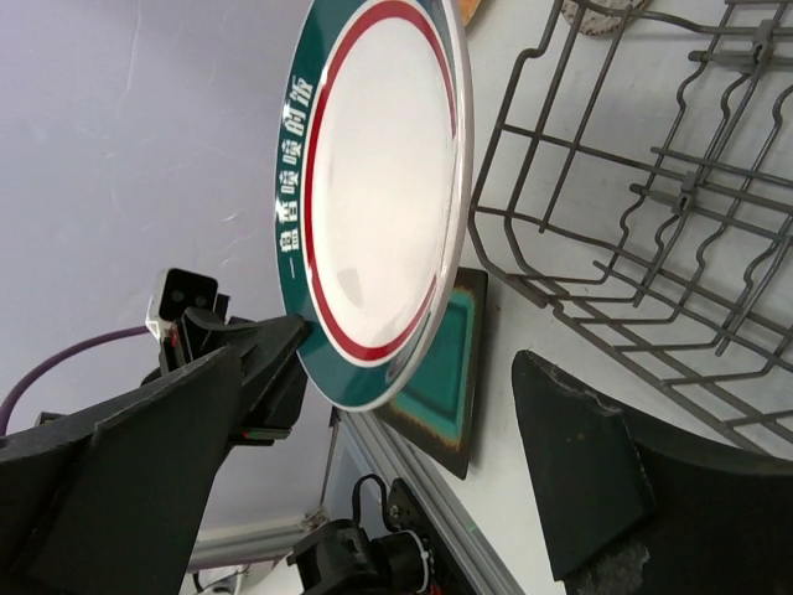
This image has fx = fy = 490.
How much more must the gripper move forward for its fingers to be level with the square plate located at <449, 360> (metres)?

0.202 metres.

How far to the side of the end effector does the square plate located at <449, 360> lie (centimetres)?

Right by 6.1 centimetres.

